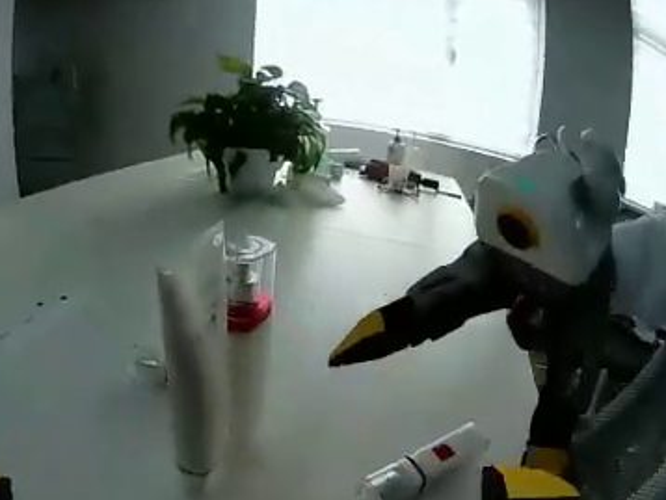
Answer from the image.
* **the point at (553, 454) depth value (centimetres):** 14.5
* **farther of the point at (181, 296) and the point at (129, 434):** point at (129, 434)
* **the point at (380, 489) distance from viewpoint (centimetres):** 23.6
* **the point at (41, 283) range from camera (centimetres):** 44.2
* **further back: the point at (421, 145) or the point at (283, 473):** point at (421, 145)
